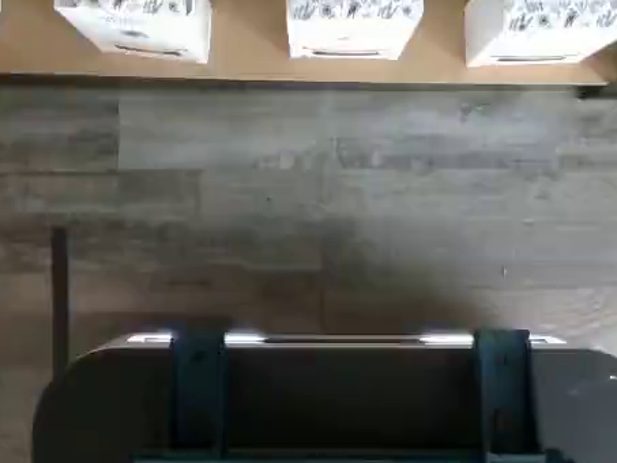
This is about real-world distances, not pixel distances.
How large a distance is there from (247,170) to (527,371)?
0.472 m

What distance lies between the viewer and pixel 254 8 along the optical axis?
36.60 inches

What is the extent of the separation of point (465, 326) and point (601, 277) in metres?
0.172

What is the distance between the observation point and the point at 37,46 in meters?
0.928

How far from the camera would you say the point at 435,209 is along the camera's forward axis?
0.994 metres

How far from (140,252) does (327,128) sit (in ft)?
0.895

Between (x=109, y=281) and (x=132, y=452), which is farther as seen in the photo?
(x=109, y=281)

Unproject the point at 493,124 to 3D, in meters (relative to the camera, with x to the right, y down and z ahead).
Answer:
(0.222, -0.128, 0.995)

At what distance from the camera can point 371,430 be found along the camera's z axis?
2.090 feet

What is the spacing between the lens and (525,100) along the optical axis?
3.267ft

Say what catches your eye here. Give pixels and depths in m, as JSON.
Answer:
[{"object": "dark mount", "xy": [199, 396], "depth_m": 0.632}]

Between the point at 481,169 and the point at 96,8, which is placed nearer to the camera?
the point at 96,8

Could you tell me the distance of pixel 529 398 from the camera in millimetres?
629

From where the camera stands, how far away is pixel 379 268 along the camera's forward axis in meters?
0.994

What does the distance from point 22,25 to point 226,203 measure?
12.16 inches

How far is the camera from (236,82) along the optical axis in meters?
0.994

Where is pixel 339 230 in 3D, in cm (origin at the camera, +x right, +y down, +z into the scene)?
(3.8, -0.1, 99.4)

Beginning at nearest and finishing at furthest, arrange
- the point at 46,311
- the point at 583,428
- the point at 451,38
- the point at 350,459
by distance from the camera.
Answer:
the point at 350,459, the point at 583,428, the point at 451,38, the point at 46,311
